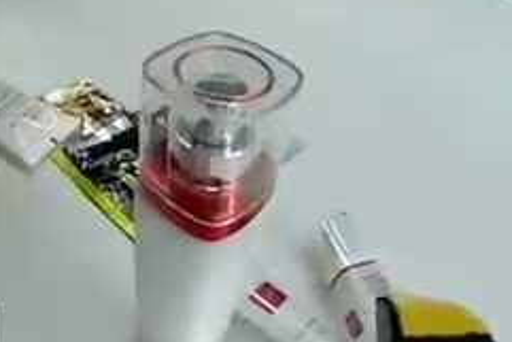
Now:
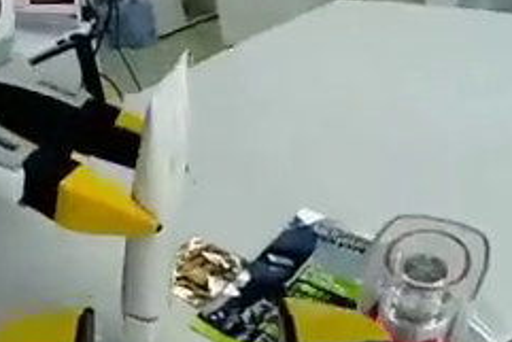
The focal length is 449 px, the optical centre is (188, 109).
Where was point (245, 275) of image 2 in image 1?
[120, 123]
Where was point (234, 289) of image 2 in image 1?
[107, 134]
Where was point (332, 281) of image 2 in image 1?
hidden
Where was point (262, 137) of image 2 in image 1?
[188, 9]
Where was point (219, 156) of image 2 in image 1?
[140, 16]
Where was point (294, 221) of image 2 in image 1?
hidden
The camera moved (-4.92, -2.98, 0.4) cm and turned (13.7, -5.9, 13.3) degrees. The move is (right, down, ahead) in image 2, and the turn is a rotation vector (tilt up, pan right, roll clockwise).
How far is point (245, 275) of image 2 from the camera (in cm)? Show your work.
In image 1: (120, 123)
Lens distortion: too large to triangulate
Estimated depth ≈ 33.8 cm
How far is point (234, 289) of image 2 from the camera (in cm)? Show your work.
In image 1: (107, 134)
Lens distortion: too large to triangulate
Estimated depth ≈ 32.5 cm
